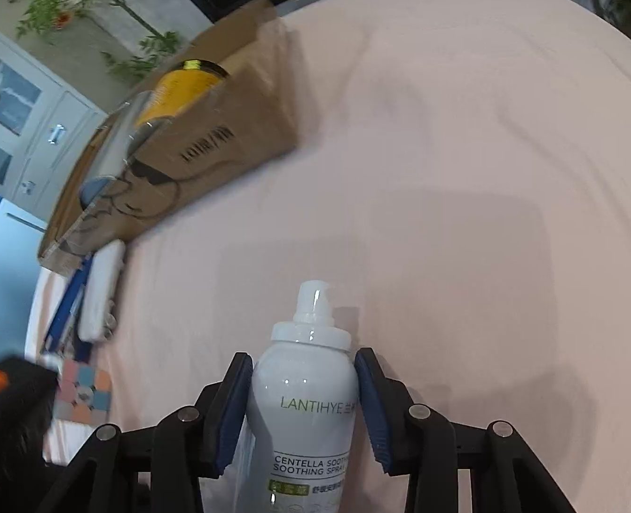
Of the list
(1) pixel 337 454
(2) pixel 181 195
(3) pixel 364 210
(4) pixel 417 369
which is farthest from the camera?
(2) pixel 181 195

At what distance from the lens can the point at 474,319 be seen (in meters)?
0.130

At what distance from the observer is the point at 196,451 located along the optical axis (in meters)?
0.058

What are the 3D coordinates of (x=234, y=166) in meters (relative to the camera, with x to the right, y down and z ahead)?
(-0.071, -0.081, 0.242)

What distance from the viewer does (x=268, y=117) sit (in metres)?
0.204

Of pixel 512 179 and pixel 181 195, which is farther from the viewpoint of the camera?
pixel 181 195

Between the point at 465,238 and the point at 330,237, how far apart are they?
8.4 centimetres

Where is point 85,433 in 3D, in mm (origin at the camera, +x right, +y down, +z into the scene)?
(-310, 234, 238)

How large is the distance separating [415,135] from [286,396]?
7.32 inches

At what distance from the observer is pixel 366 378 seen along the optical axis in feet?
0.317

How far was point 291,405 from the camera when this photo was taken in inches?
3.43

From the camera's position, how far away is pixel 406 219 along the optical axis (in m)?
0.168

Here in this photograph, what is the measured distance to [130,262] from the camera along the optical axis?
0.298 metres

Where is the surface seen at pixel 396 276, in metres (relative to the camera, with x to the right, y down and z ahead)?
(0.045, 0.011, 0.158)

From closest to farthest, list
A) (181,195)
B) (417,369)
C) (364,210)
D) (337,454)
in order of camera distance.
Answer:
(337,454) < (417,369) < (364,210) < (181,195)

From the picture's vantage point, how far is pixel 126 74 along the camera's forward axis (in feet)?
2.577

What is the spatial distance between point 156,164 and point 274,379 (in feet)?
0.724

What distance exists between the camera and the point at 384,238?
0.170 metres

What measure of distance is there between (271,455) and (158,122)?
25.9 cm

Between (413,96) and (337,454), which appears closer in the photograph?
(337,454)

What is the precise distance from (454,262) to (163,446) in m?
0.153

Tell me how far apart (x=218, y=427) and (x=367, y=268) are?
123 mm

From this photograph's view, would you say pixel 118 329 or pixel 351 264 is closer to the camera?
pixel 351 264
